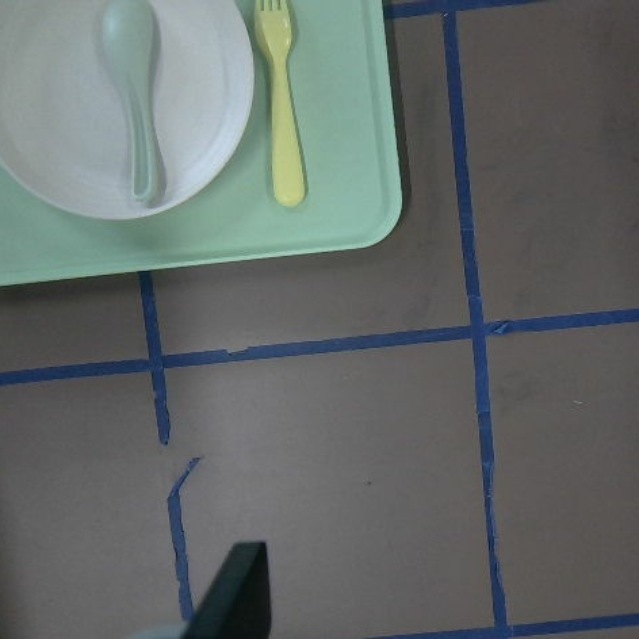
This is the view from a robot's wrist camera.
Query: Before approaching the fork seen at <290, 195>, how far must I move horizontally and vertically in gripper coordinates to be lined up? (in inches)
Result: The sideways and vertical offset from the gripper's axis to the fork seen at <290, 195> is 4.0 in to the left and 4.8 in up.
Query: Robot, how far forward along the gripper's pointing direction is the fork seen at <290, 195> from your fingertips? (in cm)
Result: To be level with the fork seen at <290, 195>, the gripper must still advance 31.3 cm.
